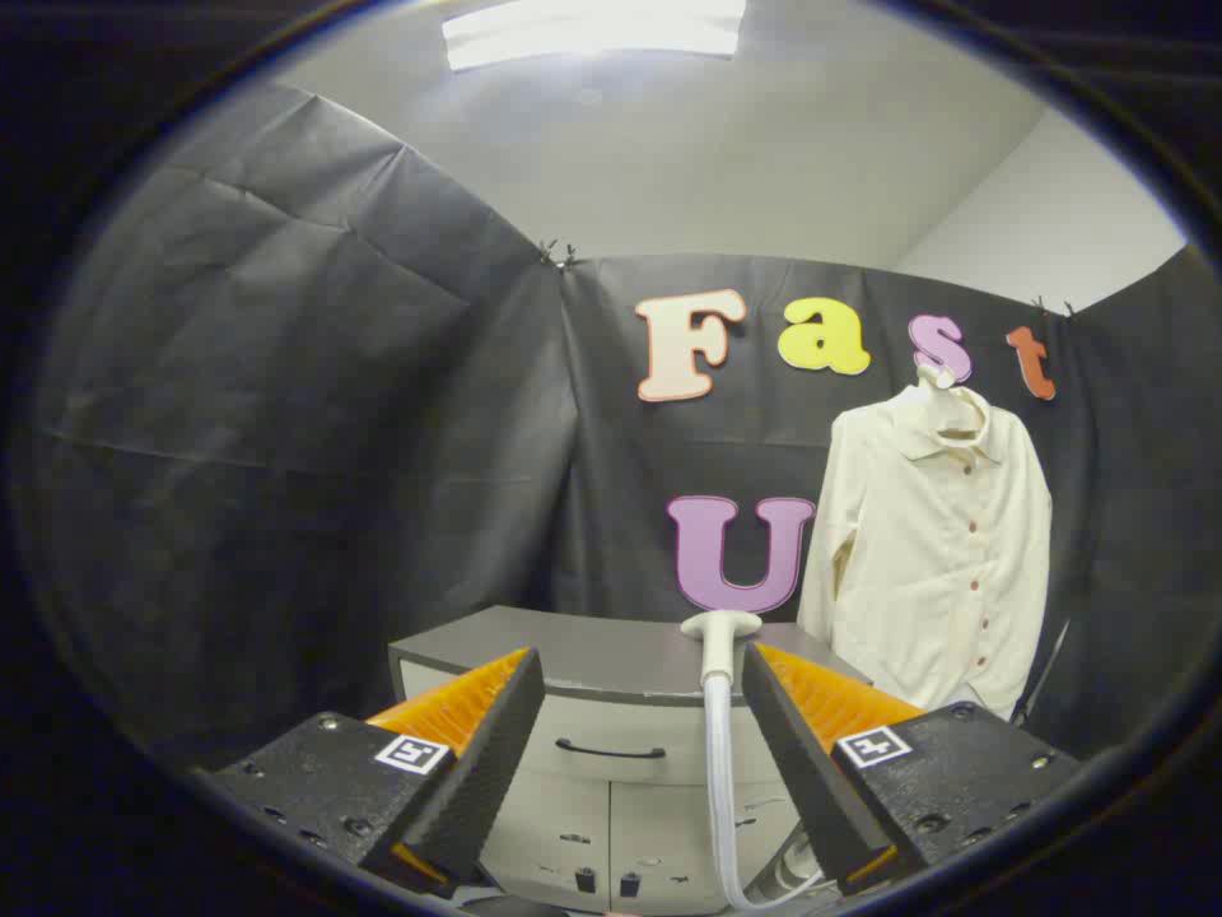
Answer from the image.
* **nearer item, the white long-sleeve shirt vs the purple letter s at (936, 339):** white long-sleeve shirt
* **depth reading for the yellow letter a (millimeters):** 935
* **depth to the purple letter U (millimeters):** 893
